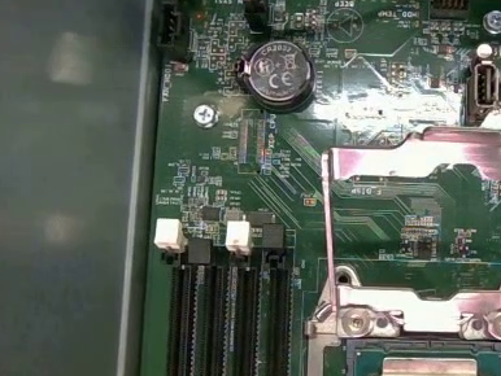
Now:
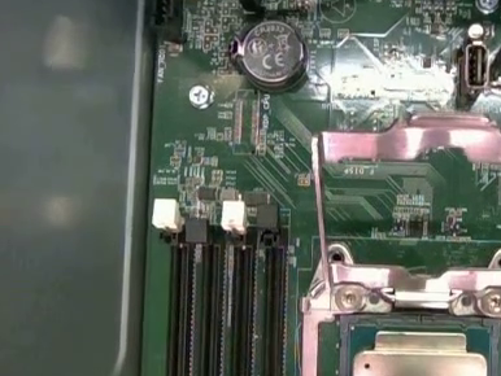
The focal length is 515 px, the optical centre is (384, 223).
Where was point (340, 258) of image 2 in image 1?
[347, 280]
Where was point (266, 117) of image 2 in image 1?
[272, 136]
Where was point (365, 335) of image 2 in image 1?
[372, 360]
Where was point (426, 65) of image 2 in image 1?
[434, 85]
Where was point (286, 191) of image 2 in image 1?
[291, 211]
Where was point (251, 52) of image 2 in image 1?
[257, 71]
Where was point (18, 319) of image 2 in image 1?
[12, 342]
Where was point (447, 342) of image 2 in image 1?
[457, 368]
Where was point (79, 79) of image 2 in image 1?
[84, 96]
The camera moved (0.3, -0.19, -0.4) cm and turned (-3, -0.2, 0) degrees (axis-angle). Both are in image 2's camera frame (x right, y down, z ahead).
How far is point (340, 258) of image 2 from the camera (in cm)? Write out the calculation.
In image 1: (347, 280)
Lens distortion: small
Without the rotation = (347, 280) rotated by (3, 0.2, 0) degrees = (349, 253)
Parallax in x = 349 - 340 = 9 px, too small to triangulate
Depth ~ 17.1 cm
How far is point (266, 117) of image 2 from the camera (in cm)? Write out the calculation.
In image 1: (272, 136)
Lens distortion: small
Without the rotation = (272, 136) rotated by (3, 0.2, 0) degrees = (273, 108)
Parallax in y = 108 - 117 = -9 px, too small to triangulate
Depth ~ 17.0 cm
